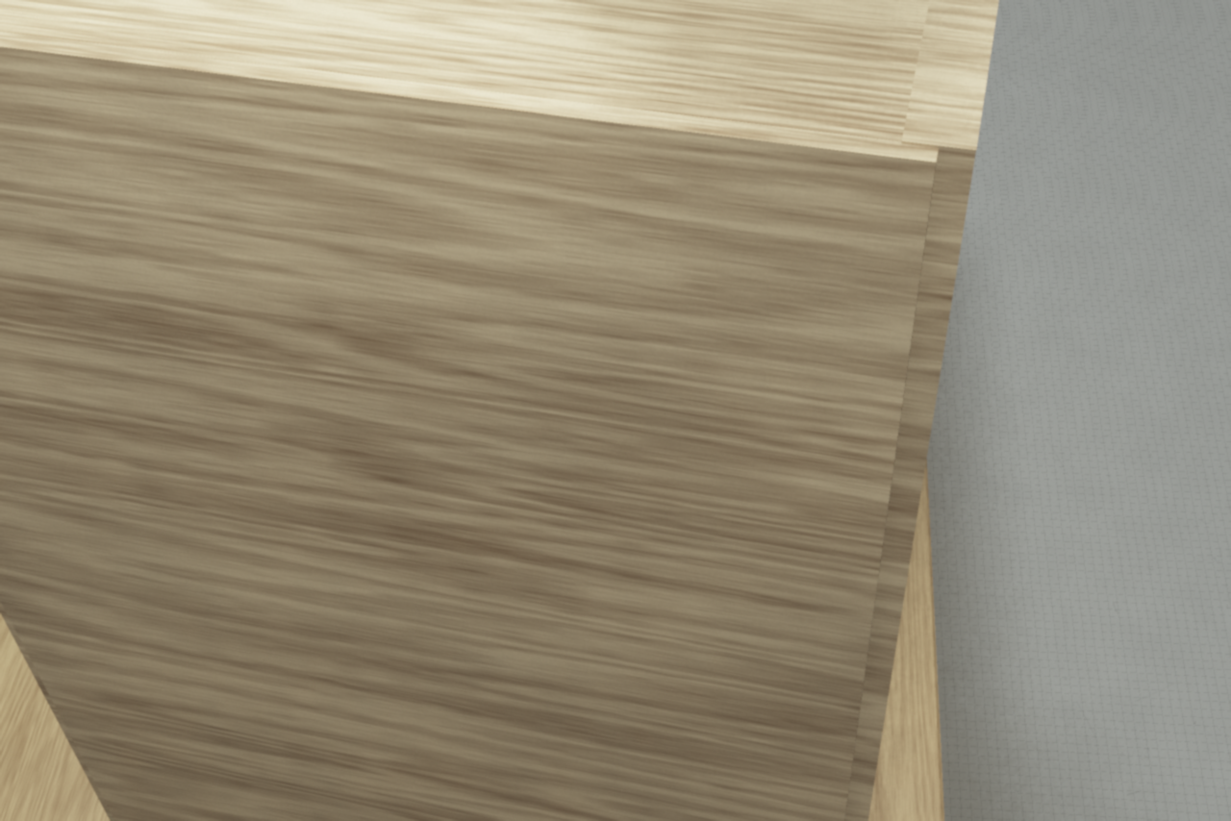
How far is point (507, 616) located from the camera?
0.381m

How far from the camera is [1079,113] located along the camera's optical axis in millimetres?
2502

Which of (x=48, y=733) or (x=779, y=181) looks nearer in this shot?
(x=779, y=181)

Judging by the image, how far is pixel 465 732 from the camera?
0.425 meters

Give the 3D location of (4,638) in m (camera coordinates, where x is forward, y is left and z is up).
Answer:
(0.997, 0.365, -0.136)

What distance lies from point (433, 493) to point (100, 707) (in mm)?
165

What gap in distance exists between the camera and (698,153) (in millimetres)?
268

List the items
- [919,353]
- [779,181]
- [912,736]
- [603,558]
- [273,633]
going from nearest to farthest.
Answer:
[779,181] < [919,353] < [603,558] < [273,633] < [912,736]

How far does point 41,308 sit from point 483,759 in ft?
0.552

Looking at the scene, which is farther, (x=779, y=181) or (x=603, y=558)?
(x=603, y=558)

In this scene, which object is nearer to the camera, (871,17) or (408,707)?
(871,17)

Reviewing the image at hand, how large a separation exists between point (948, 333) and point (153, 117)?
6.506 ft

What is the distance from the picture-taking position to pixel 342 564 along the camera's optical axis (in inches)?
15.01

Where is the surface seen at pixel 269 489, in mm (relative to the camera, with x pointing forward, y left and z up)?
(366, 76, -17)

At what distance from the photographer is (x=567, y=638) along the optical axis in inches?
15.03

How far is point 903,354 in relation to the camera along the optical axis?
29.0cm

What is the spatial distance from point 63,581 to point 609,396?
0.175 m

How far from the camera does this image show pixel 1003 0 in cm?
270.4

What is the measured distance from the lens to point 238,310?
0.324 meters

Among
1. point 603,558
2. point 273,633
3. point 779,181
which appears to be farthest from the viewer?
point 273,633

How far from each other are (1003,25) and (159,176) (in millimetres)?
2524

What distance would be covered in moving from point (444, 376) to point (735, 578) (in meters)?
0.076

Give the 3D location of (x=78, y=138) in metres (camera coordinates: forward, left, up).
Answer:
(0.299, 0.096, 0.049)
